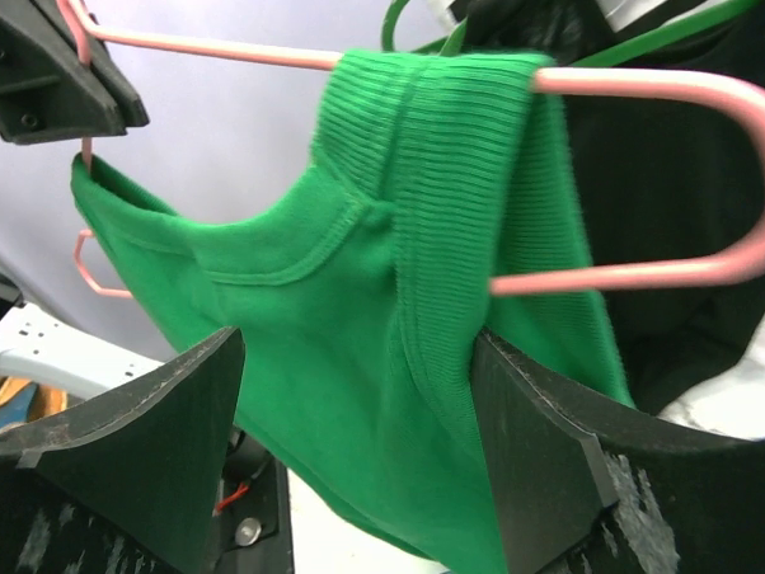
> The fabric near <433, 189> is the destination. Which way should the black cloth near <670, 183> be pushed: left or right?
left
> To reach the fabric near <433, 189>, which is stationary, would the black cloth near <670, 183> move closer to the camera or farther from the camera?
closer
